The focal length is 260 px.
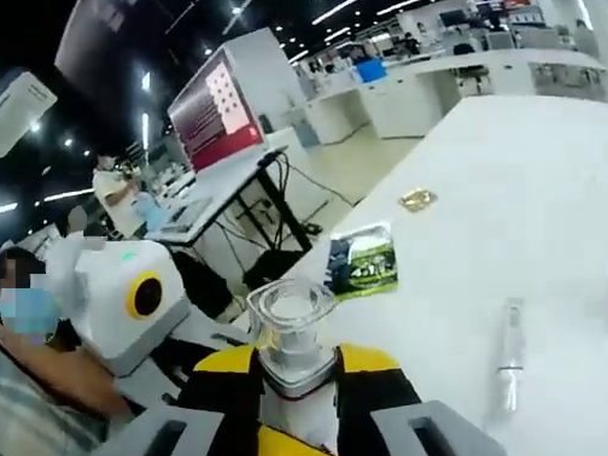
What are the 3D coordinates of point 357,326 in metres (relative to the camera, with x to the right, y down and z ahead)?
(0.068, 0.123, 0.299)

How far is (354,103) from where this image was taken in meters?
3.462

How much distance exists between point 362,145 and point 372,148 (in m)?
0.257

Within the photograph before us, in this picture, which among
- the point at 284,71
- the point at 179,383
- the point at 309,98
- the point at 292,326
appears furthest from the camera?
the point at 284,71

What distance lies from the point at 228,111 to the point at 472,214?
49.7 cm

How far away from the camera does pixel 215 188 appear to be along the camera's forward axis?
45.8cm

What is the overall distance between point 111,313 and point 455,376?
0.282 metres

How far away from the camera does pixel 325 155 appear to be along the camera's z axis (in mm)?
3355

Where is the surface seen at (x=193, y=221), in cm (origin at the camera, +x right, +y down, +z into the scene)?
(-17.5, -1.1, 37.8)

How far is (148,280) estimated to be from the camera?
11.4 cm

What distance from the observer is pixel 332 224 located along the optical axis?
190.8 cm

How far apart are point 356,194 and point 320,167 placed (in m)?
1.088

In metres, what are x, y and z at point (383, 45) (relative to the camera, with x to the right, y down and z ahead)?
(1.823, -4.168, 4.509)

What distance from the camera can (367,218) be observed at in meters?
0.479

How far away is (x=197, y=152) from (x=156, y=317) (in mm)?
602

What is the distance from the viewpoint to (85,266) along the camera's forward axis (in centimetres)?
9.6

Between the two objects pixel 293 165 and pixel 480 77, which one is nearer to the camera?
pixel 293 165

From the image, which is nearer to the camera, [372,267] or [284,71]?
[372,267]

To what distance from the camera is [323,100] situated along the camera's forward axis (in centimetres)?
326.5

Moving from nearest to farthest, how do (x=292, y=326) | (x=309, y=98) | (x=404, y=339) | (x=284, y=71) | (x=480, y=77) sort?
1. (x=292, y=326)
2. (x=404, y=339)
3. (x=480, y=77)
4. (x=309, y=98)
5. (x=284, y=71)

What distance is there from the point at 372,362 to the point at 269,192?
0.653m

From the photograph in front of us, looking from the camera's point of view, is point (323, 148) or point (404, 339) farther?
point (323, 148)

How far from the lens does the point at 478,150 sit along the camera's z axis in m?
0.477
